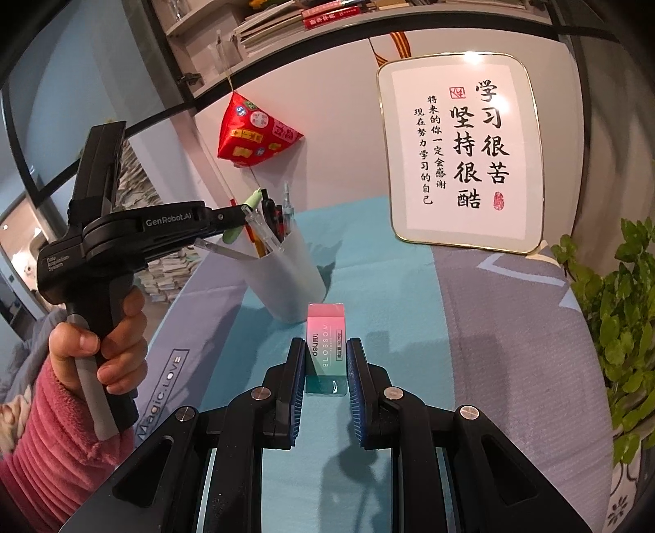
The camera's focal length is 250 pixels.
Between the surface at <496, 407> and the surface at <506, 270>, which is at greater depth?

surface at <506, 270>

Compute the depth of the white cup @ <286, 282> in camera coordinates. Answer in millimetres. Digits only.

238

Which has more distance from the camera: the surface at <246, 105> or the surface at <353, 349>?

surface at <246, 105>

